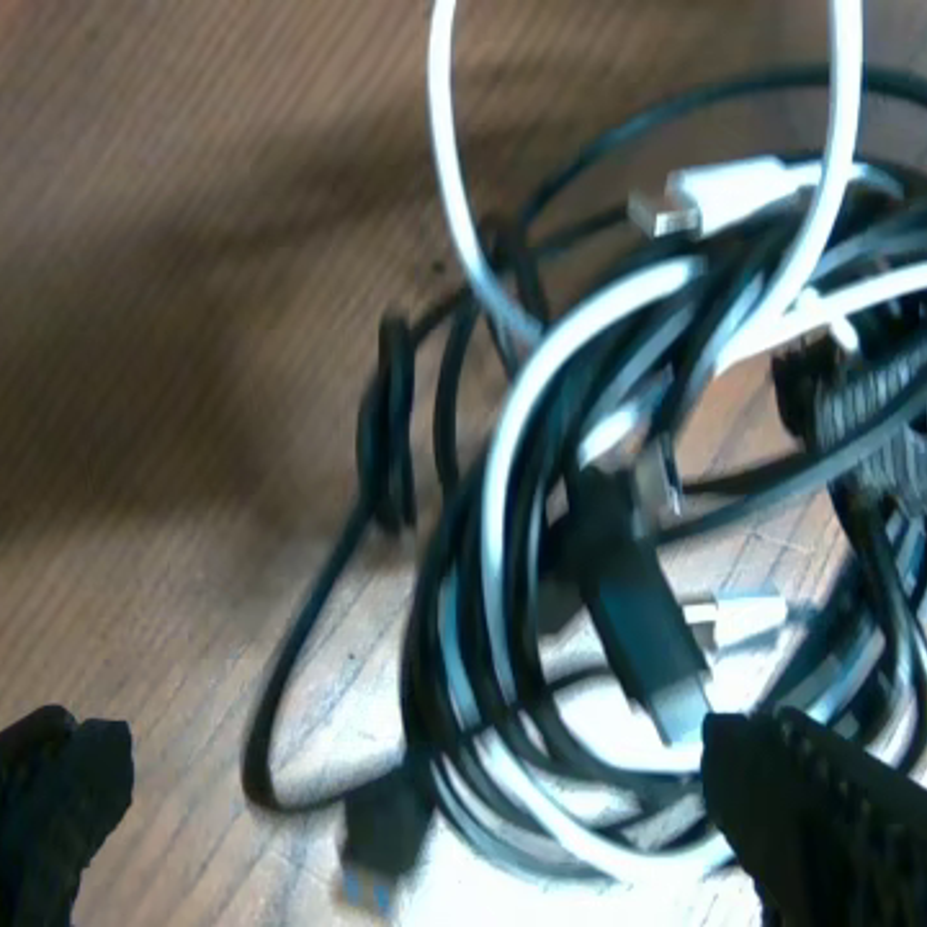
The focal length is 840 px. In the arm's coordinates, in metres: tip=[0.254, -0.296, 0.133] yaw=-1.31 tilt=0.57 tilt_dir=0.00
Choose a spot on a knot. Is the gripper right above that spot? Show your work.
Knot: at (390, 400)
Where the gripper would land: (332, 628)
Gap right in the image ≈ 0.014 m
Gap up in the image ≈ 0.065 m
Image right, in the arm's axes = (cos(yaw), sin(yaw)) = (cos(-1.31), sin(-1.31)) = (0.258, -0.966)
Image up, in the arm's axes = (-sin(yaw), cos(yaw)) = (0.966, 0.258)
Move = gap right · image right + gap up · image up = 0.014 · (0.258, -0.966) + 0.065 · (0.966, 0.258) = (0.066, 0.003) m
Goal = tip + move = (0.254, -0.296) + (0.066, 0.003) = (0.320, -0.293) m
Distance to move = √(0.066² + 0.003²) = 0.066 m
Lined up (within 0.02 m)? 0.066 ≥ 0.02, so no
